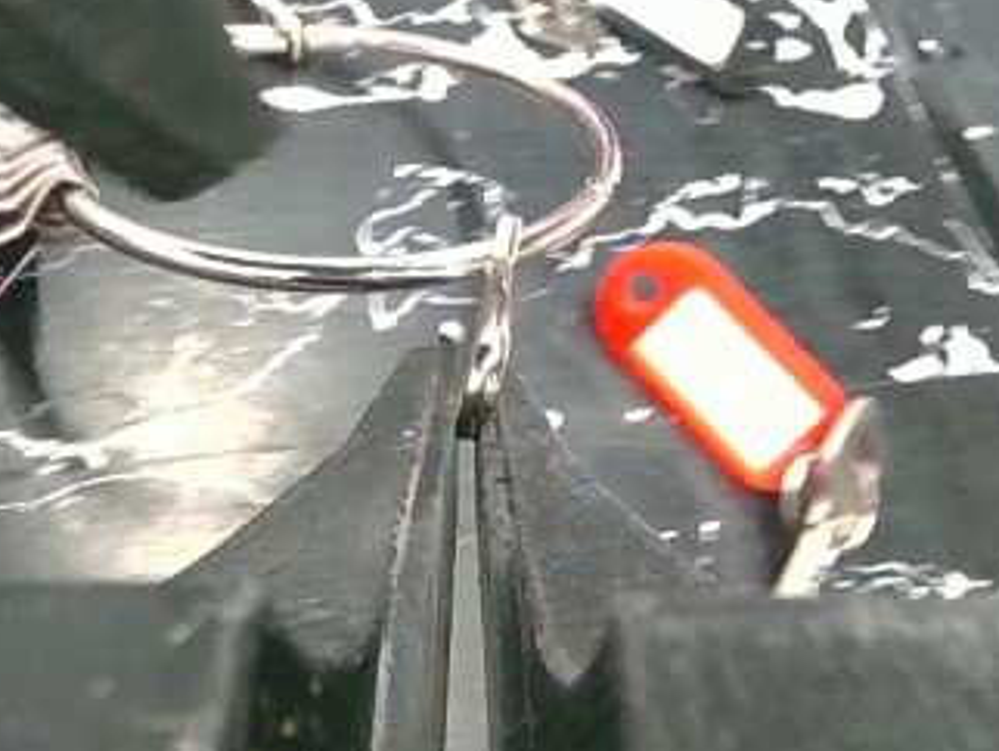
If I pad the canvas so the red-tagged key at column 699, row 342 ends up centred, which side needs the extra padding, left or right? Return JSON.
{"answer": "right"}
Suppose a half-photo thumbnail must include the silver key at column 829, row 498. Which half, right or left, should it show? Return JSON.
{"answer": "right"}
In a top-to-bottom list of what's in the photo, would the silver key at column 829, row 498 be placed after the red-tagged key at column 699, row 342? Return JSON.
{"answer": "yes"}
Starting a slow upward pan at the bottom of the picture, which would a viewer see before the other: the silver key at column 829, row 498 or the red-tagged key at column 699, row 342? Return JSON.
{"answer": "the silver key"}
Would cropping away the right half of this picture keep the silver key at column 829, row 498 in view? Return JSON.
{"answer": "no"}
